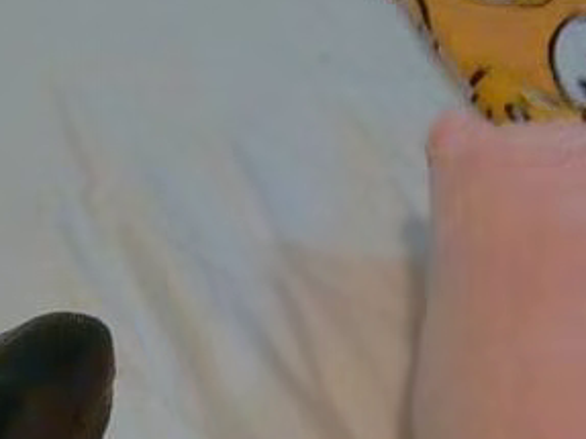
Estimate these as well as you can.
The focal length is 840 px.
point (215, 66) depth from viewpoint - 0.575 metres
point (111, 293) depth - 0.413 metres
d(point (194, 309), point (260, 141)) - 0.145 metres
further back: point (133, 231) or point (19, 60) - Point (19, 60)
